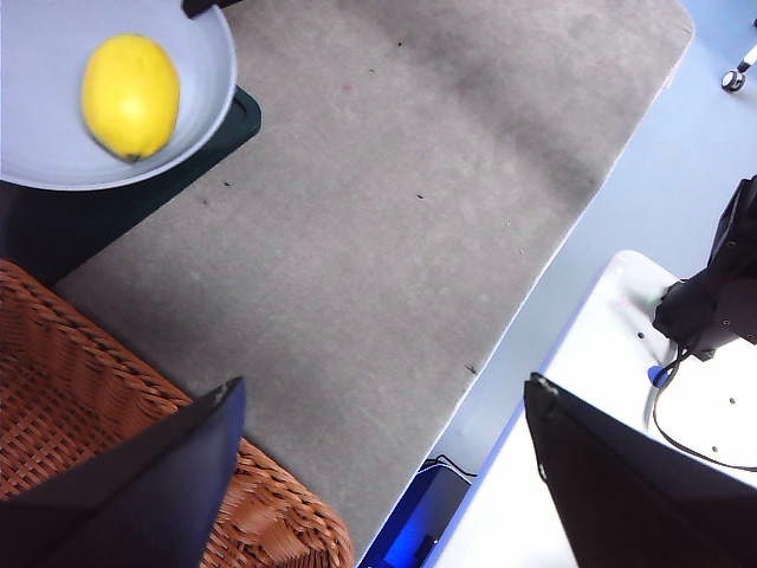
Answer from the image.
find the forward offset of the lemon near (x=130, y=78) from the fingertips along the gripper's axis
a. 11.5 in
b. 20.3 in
a.
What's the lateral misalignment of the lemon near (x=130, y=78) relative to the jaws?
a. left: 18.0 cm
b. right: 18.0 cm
a.
